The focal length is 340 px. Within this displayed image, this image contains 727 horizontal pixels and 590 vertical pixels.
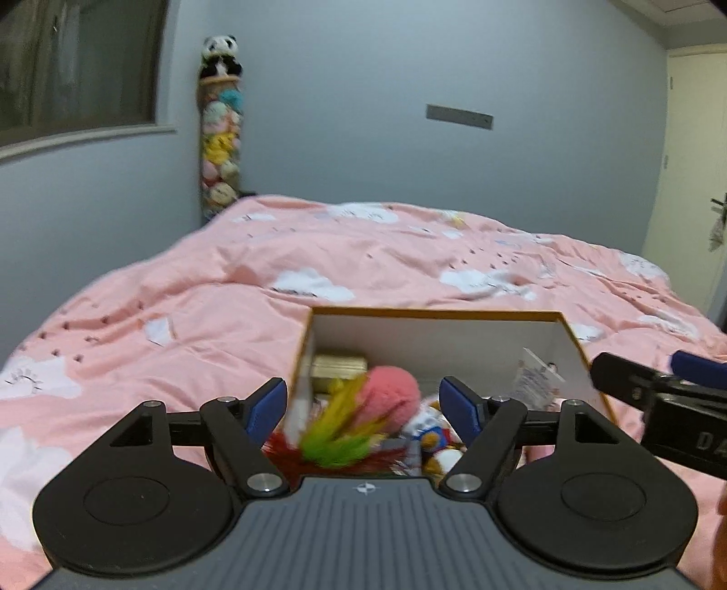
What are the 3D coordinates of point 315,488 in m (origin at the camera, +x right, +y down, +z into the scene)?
(-0.010, 0.038, 0.061)

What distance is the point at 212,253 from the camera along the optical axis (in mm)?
588

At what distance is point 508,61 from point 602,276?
1676mm

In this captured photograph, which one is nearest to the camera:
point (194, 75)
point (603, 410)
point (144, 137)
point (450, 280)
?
point (603, 410)

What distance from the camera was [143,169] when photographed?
139.3 centimetres

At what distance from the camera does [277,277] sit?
0.579 m

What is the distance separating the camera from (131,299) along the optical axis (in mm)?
458

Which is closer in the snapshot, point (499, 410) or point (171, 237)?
point (499, 410)

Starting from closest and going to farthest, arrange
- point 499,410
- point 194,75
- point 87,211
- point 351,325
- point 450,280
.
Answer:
point 499,410 < point 351,325 < point 450,280 < point 87,211 < point 194,75

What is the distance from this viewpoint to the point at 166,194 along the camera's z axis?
1646 mm

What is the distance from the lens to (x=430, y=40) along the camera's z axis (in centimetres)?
162.8

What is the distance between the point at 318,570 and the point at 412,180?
216.0 centimetres

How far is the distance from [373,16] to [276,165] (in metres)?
1.218

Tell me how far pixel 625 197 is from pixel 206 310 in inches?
105.05

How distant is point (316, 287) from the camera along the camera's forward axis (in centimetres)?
58.0

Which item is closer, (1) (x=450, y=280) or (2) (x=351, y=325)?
(2) (x=351, y=325)

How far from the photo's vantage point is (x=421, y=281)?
63.3 centimetres

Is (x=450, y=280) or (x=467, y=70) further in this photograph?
(x=467, y=70)

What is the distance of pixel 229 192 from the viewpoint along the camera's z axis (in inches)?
78.67

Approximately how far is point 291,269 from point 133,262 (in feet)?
4.563

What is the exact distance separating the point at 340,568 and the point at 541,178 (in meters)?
2.366

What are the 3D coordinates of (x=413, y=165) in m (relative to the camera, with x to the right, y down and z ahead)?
(0.305, -0.863, 1.979)

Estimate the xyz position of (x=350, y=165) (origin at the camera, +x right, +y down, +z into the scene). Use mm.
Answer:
(-93, -868, 2011)
